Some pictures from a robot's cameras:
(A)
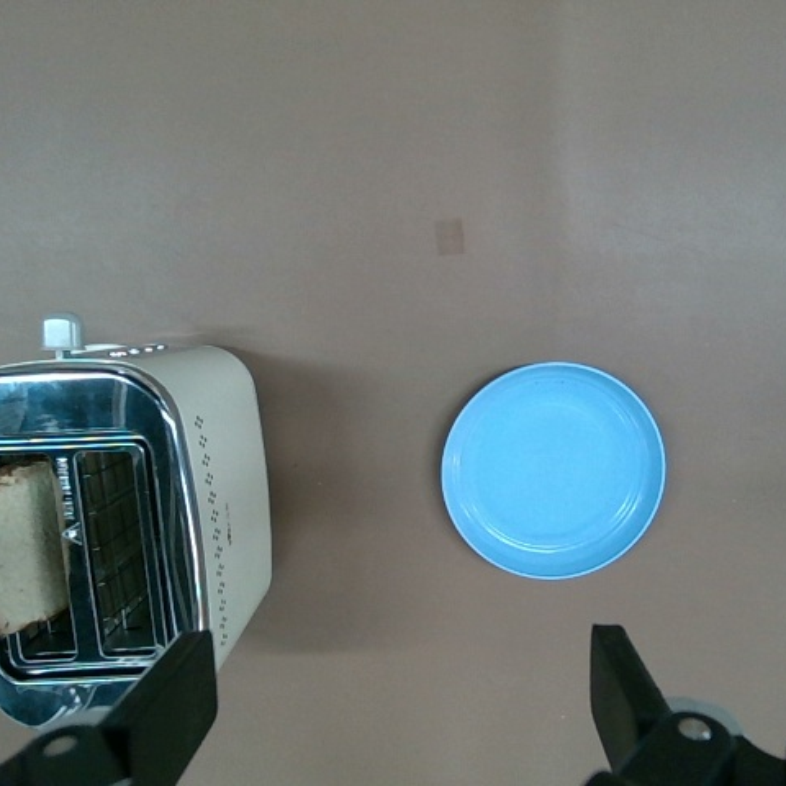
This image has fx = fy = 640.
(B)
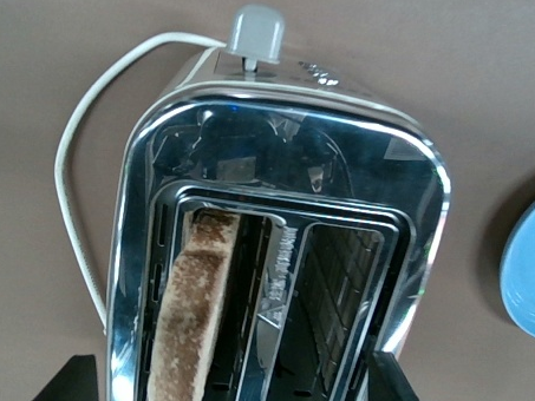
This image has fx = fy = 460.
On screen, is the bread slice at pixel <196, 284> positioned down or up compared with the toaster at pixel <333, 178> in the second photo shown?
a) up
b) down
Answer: b
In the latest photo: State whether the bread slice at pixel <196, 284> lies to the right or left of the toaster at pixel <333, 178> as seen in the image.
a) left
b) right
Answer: a
